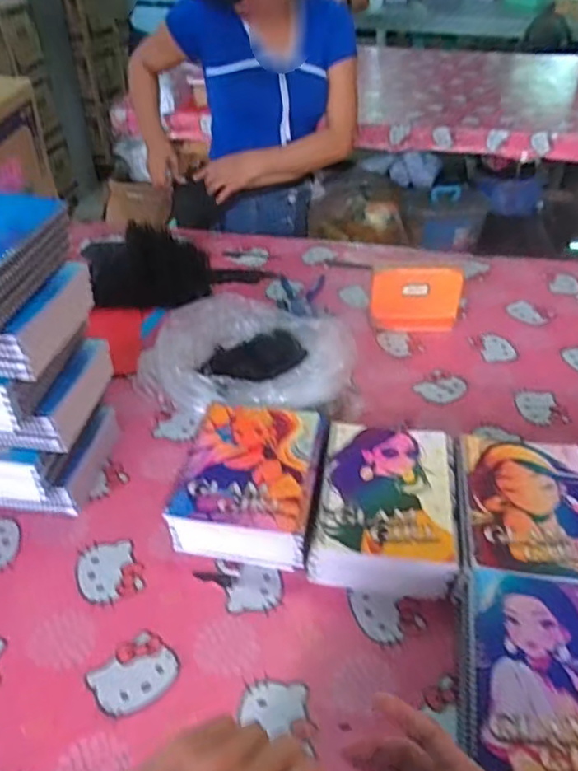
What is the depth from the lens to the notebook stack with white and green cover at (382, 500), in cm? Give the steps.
Opposite edges: (382, 428), (382, 594)
Actual size across the line of sight ≈ 19.9 cm
Size in pixels = 594 - 428 = 166 px
Focal length ≈ 610 px
Distance from the camera = focal length × actual size / size in pixels = 610 × 19.9 / 166 = 73.1 cm
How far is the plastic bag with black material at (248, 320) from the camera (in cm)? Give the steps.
Opposite edges: (138, 363), (356, 353)
Actual size across the line of sight ≈ 33.9 cm
Size in pixels = √((356 - 138)² + (363 - 353)²) = 218 px
Distance from the camera = focal length × actual size / size in pixels = 610 × 33.9 / 218 = 94.9 cm
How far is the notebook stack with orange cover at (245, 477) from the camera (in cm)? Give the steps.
Opposite edges: (257, 407), (230, 561)
Actual size across the line of sight ≈ 19.5 cm
Size in pixels = √((257 - 230)² + (561 - 407)²) = 156 px
Distance from the camera = focal length × actual size / size in pixels = 610 × 19.5 / 156 = 76.2 cm
